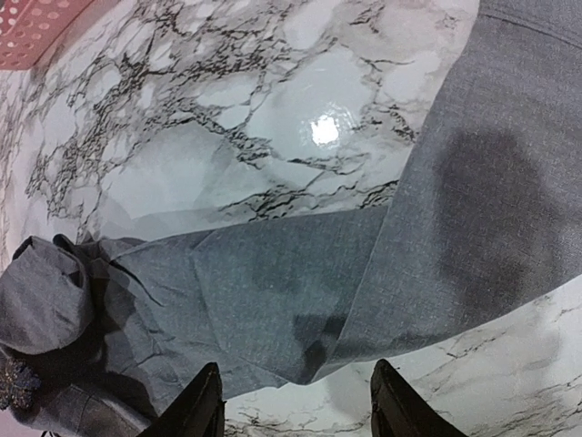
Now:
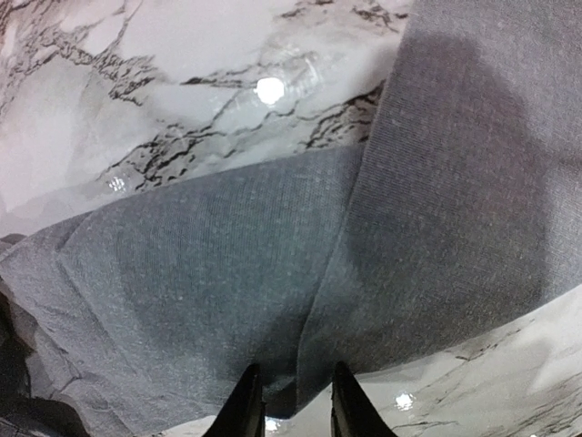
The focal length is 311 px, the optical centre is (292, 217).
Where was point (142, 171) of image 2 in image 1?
[255, 210]
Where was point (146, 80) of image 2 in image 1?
[265, 154]
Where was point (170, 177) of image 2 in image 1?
[274, 216]
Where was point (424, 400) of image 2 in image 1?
[424, 387]
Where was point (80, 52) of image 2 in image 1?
[214, 124]
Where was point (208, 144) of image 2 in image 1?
[302, 200]
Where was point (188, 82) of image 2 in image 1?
[293, 161]
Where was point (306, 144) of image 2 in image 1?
[359, 206]
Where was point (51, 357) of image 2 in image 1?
[137, 336]
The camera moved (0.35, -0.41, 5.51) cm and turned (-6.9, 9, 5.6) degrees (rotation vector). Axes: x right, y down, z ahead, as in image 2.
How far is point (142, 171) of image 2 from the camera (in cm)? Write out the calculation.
Same point in image 1: (255, 210)
Lens distortion: too large to triangulate
Estimated depth ≈ 8.2 cm
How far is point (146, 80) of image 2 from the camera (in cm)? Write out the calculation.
Same point in image 1: (265, 154)
Lens distortion: too large to triangulate
Estimated depth ≈ 7.3 cm
